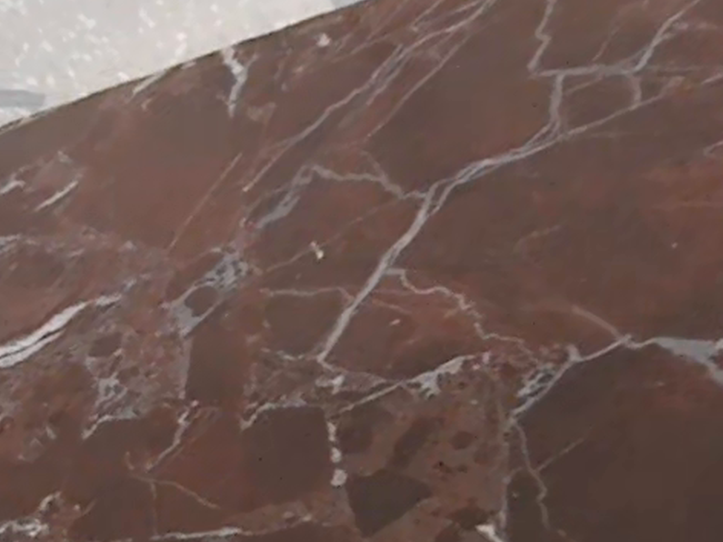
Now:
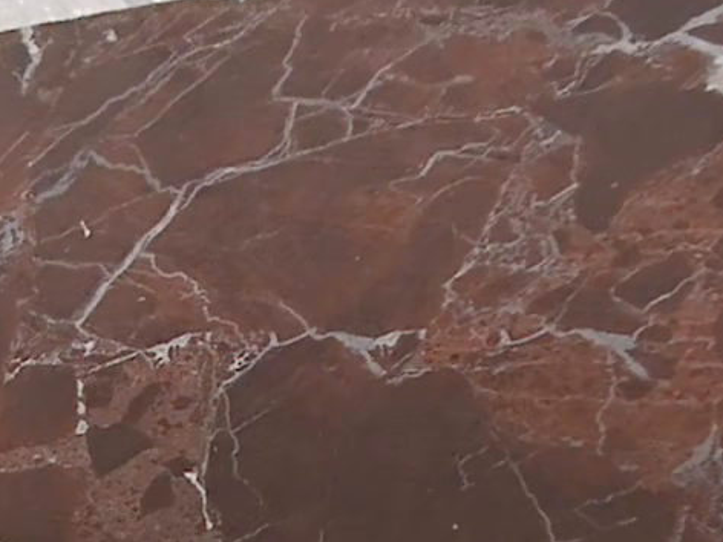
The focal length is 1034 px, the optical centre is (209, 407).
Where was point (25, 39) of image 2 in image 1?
[226, 59]
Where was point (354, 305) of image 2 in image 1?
[679, 302]
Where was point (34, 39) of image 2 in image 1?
[237, 57]
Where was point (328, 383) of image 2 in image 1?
[658, 402]
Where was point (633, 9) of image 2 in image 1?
out of view
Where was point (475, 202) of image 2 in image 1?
out of view
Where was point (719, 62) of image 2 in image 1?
out of view
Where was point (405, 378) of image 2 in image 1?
out of view
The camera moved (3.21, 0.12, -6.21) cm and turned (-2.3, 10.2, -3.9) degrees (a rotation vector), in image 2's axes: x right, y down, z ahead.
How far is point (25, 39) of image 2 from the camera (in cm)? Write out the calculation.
Same point in image 1: (226, 59)
Lens distortion: small, but non-square pixels can throw off triangulation
Depth ≈ 62.1 cm
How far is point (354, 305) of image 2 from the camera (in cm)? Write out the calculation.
Same point in image 1: (679, 302)
Lens distortion: small
Corrected for the turn = (679, 302) rotated by (2.3, -10.2, 3.9) degrees = (480, 292)
Parallax in x = 480 - 354 = 126 px
Pixels from centre = 480 - 209 = 271 px
Depth = (focal length × move right - pixels from centre × move ahead) / parallax = (1034 × 3.21 - 271 × (-6.21)) / 126 = (3319.14 - (-1682.91)) / 126 = 5002.05 / 126 = 39.7 cm
